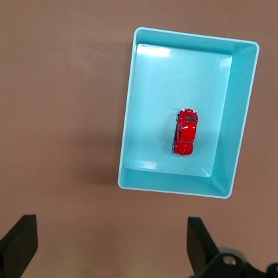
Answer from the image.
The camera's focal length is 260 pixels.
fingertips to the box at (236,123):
right by 23 centimetres, up by 3 centimetres and forward by 37 centimetres
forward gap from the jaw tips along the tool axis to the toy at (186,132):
41 centimetres
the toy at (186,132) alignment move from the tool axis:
right by 14 centimetres and up by 1 centimetre
